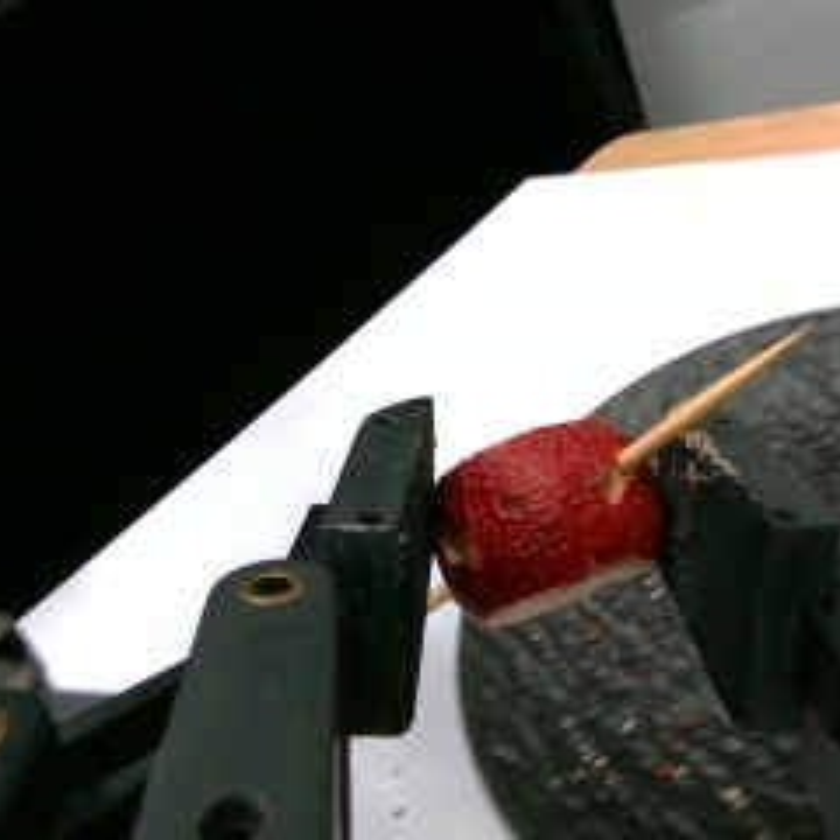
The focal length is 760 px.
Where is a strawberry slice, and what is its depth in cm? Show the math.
Position in the image: (551, 523)
Edge pixels: (440, 556), (654, 479)
Size in the image = √((654 − 440)² + (556 − 479)²) = 227 px
Actual size ≈ 2.8 cm
Distance = focal length × actual size ÷ size in the image = 760 × 2.8 ÷ 227 = 9.4 cm
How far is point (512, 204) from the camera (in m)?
0.62
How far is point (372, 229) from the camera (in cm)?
99.5
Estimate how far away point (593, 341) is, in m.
0.39
